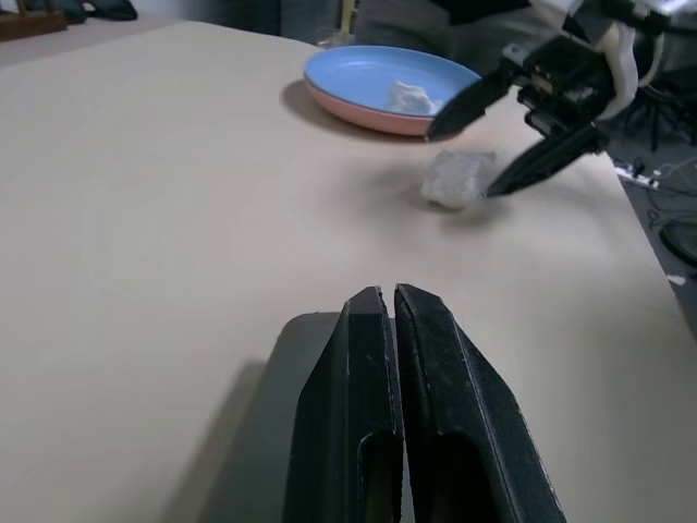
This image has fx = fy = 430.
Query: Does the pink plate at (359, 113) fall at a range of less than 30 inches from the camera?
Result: yes
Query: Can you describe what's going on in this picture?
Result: A robot gripper with open black fingers is reaching for a crumpled white lump on a pale tabletop, next to a blue dish stacked on a pink one. Another white lump already sits in the blue dish. In the foreground, a second pair of black gripper fingers points out over the table, and cables are visible on the floor at the right.
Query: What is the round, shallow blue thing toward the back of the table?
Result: It is a blue plate or shallow dish.
